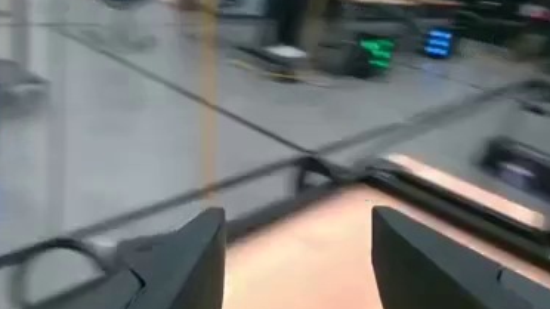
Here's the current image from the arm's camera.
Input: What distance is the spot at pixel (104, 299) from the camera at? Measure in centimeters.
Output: Approximately 6.5 cm.
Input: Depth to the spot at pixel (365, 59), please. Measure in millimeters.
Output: It's roughly 4955 mm from the lens.
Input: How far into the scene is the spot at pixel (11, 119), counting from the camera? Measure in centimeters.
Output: About 272.1 cm.
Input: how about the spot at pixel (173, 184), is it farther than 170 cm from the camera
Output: yes
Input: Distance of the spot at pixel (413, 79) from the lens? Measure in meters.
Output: That's 5.273 m.
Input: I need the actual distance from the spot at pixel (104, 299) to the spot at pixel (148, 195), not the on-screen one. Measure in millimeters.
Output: That's roughly 2257 mm.
